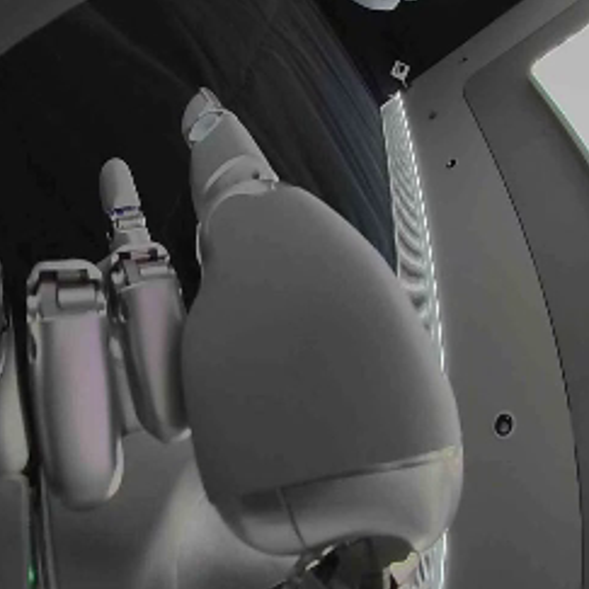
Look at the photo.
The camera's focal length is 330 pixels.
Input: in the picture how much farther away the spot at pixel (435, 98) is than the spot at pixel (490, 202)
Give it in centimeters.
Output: 77 centimetres
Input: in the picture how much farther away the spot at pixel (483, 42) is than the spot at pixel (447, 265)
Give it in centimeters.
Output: 56 centimetres
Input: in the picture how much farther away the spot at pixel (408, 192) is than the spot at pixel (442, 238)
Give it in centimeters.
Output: 37 centimetres
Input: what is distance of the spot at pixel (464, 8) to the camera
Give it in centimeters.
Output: 227 centimetres
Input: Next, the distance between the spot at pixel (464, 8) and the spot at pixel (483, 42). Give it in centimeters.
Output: 29 centimetres
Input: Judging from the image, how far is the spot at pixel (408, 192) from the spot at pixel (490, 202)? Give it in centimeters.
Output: 62 centimetres
